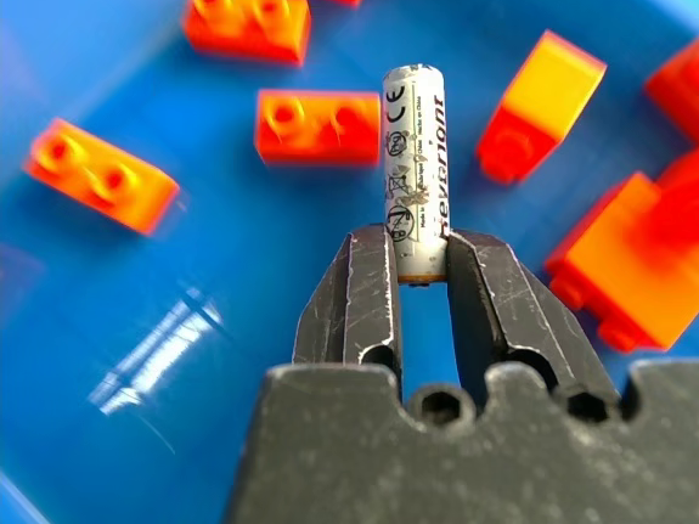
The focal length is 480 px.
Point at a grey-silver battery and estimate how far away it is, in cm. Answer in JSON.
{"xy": [413, 164], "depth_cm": 10.2}
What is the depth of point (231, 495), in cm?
4.5
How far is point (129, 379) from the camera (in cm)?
11.4
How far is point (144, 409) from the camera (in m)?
0.112
